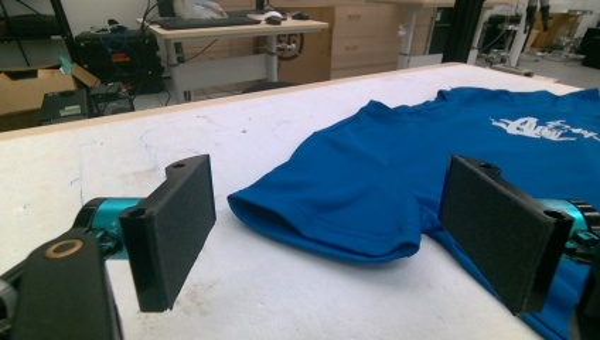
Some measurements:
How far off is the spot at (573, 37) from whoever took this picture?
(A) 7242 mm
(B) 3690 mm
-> (B)
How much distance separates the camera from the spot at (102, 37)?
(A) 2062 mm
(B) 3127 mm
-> (A)
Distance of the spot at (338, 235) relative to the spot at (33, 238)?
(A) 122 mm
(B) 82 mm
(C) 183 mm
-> (C)
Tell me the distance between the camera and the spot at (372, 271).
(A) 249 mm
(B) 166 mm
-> (B)
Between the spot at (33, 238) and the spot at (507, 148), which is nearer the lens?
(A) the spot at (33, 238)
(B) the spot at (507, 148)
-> (A)
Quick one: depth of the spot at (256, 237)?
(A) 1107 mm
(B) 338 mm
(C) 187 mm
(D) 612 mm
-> (C)
